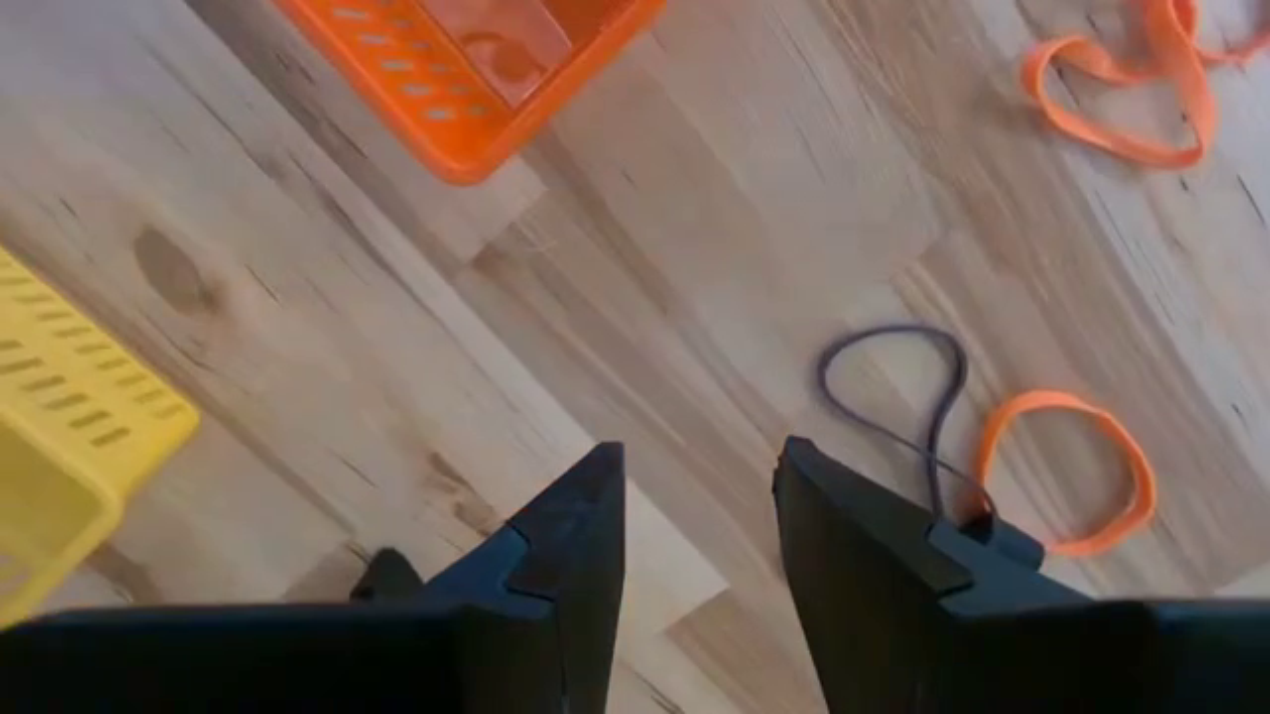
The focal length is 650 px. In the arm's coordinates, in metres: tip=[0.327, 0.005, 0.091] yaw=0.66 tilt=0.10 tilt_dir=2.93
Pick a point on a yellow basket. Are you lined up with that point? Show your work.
Yellow basket: at (70, 427)
Going straight down, the gripper lands at: (701, 328)
Offset right in the picture ≈ -0.164 m
Offset up in the picture ≈ -0.017 m
Picture right, in the arm's axes = (cos(yaw), sin(yaw)) = (cos(0.66), sin(0.66)) = (0.790, 0.613)
Picture up, in the arm's axes = (-sin(yaw), cos(yaw)) = (-0.613, 0.790)
Move = offset right * picture right + offset up * picture up = -0.164 * (0.790, 0.613) + (-0.017) * (-0.613, 0.790) = (-0.119, -0.114) m
Goal = tip + move = (0.327, 0.005) + (-0.119, -0.114) = (0.208, -0.109) m
Distance to move = sqrt((-0.119)^2 + (-0.114)^2) = 0.165 m
Lined up (within 0.02 m)? 0.165 >= 0.02, so no
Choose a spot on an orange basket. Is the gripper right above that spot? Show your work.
Orange basket: at (469, 80)
Going straight down, the gripper lands at: (701, 328)
Offset right in the picture ≈ -0.066 m
Offset up in the picture ≈ 0.071 m
Picture right, in the arm's axes = (cos(yaw), sin(yaw)) = (cos(0.66), sin(0.66)) = (0.790, 0.613)
Picture up, in the arm's axes = (-sin(yaw), cos(yaw)) = (-0.613, 0.790)
Move = offset right * picture right + offset up * picture up = -0.066 * (0.790, 0.613) + 0.071 * (-0.613, 0.790) = (-0.096, 0.016) m
Goal = tip + move = (0.327, 0.005) + (-0.096, 0.016) = (0.231, 0.021) m
Distance to move = sqrt((-0.096)^2 + 0.016^2) = 0.097 m
Lined up (within 0.02 m)? 0.097 >= 0.02, so no
